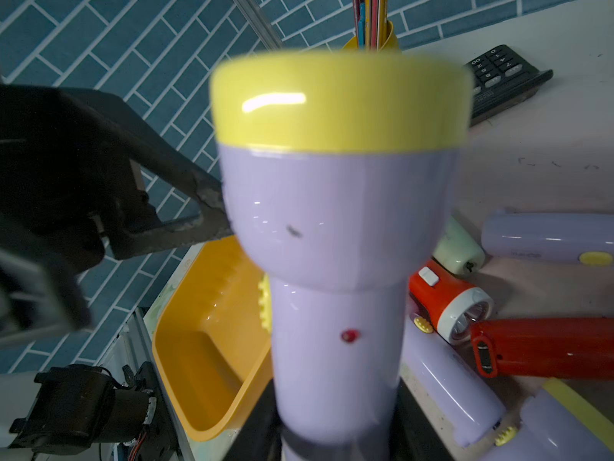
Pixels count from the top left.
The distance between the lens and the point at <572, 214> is 0.184 metres.
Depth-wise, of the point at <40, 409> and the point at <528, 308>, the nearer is the point at <528, 308>.
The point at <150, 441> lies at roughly 0.382 metres from the camera.
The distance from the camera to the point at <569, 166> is 0.229 metres.
